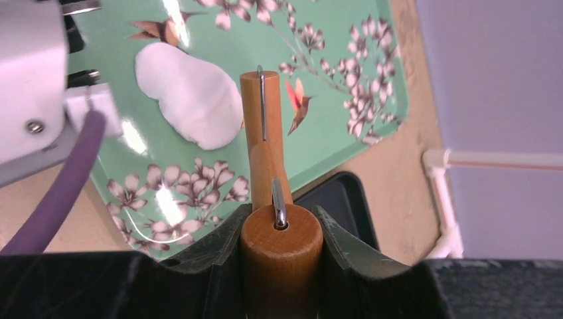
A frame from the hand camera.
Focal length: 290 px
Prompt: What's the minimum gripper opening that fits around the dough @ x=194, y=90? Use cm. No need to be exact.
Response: Approximately 8 cm.

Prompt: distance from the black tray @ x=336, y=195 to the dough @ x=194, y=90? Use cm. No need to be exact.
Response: Roughly 25 cm in a straight line.

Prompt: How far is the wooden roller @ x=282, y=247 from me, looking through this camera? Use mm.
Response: It's 94 mm away.

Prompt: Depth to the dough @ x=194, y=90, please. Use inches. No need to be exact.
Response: It's roughly 11 in from the lens.

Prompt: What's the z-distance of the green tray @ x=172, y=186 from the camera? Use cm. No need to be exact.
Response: It's about 29 cm away.

